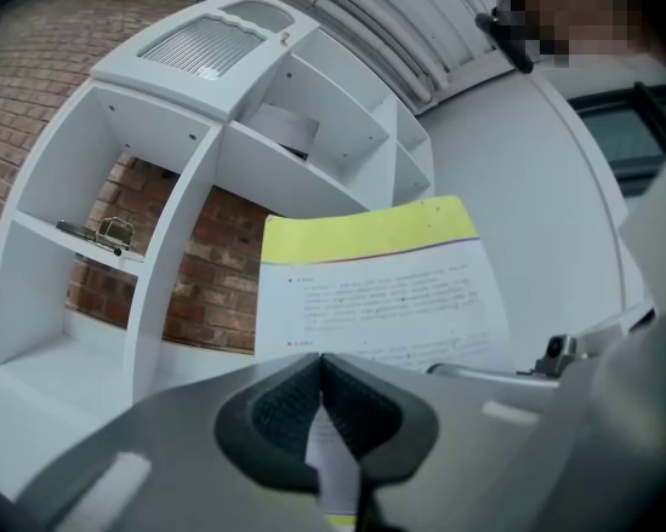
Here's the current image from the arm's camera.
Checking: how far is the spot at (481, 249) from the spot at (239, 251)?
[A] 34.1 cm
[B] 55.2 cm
[B]
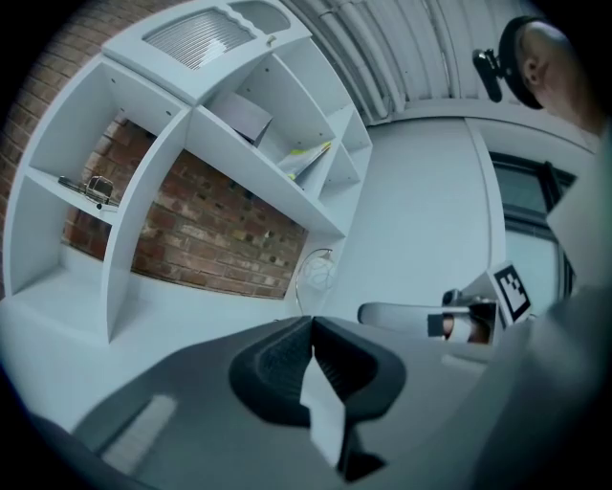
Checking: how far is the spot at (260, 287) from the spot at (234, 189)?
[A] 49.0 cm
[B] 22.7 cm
[A]
